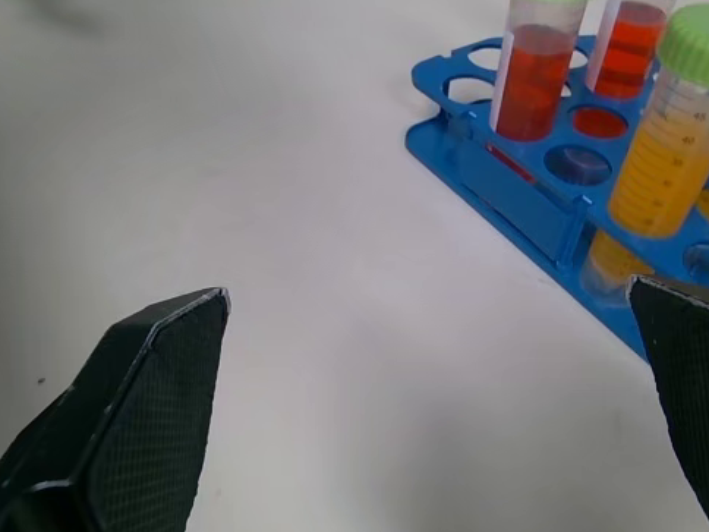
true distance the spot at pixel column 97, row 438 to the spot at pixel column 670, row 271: 191 millimetres
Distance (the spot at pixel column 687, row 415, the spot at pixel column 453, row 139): 252 millimetres
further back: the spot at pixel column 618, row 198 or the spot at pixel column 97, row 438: the spot at pixel column 618, row 198
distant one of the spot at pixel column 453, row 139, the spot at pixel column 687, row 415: the spot at pixel column 453, row 139
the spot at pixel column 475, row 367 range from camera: 222 millimetres
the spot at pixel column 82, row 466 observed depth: 57 millimetres
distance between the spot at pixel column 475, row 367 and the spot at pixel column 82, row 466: 181 millimetres
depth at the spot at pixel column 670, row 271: 194 millimetres
